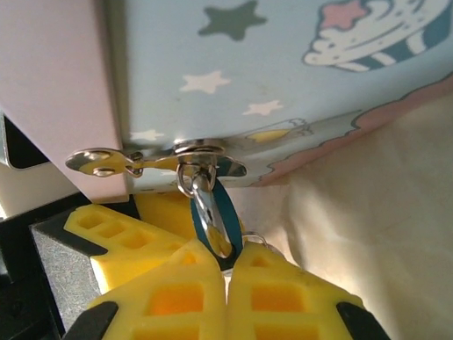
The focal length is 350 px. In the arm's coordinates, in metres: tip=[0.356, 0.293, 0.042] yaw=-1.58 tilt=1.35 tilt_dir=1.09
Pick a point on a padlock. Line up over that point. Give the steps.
Padlock: pixel (212, 221)
Where the gripper would land: (340, 252)
Gap right in the picture ≈ 0.002 m
Gap up in the picture ≈ 0.013 m
Picture right, in the arm's axes = (cos(yaw), sin(yaw)) = (cos(-1.58), sin(-1.58)) = (-0.009, -1.000)
Picture up, in the arm's axes = (-sin(yaw), cos(yaw)) = (1.000, -0.009)
Move = gap right × picture right + gap up × picture up = 0.002 × (-0.009, -1.000) + 0.013 × (1.000, -0.009) = (0.013, -0.002) m
New position = tip + move = (0.356, 0.293) + (0.013, -0.002) = (0.369, 0.291) m
Distance to move = √(0.013² + (-0.002)²) = 0.013 m
Lined up to begin with (within 0.02 m)? 0.013 < 0.02, so yes
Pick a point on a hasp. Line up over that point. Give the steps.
Hasp: pixel (153, 160)
Where the gripper would land: (340, 252)
Gap right in the picture ≈ -0.009 m
Gap up in the picture ≈ 0.028 m
Picture right, in the arm's axes = (cos(yaw), sin(yaw)) = (cos(-1.58), sin(-1.58)) = (-0.009, -1.000)
Picture up, in the arm's axes = (-sin(yaw), cos(yaw)) = (1.000, -0.009)
Move = gap right × picture right + gap up × picture up = -0.009 × (-0.009, -1.000) + 0.028 × (1.000, -0.009) = (0.028, 0.009) m
New position = tip + move = (0.356, 0.293) + (0.028, 0.009) = (0.384, 0.302) m
Distance to move = √(0.028² + 0.009²) = 0.029 m
Lined up to begin with (within 0.02 m)? 0.029 ≥ 0.02, so no
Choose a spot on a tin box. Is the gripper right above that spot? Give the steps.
Tin box: pixel (298, 32)
Where the gripper would land: (340, 252)
Gap right in the picture ≈ 0.046 m (as if seen from straight overhead; perspective puts the point's pixel left of the landing spot)
Gap up in the picture ≈ 0.049 m
Picture right, in the arm's axes = (cos(yaw), sin(yaw)) = (cos(-1.58), sin(-1.58)) = (-0.009, -1.000)
Picture up, in the arm's axes = (-sin(yaw), cos(yaw)) = (1.000, -0.009)
Move = gap right × picture right + gap up × picture up = 0.046 × (-0.009, -1.000) + 0.049 × (1.000, -0.009) = (0.049, -0.046) m
New position = tip + move = (0.356, 0.293) + (0.049, -0.046) = (0.405, 0.247) m
Distance to move = √(0.049² + (-0.046)²) = 0.067 m
Lined up (within 0.02 m)? 0.067 ≥ 0.02, so no
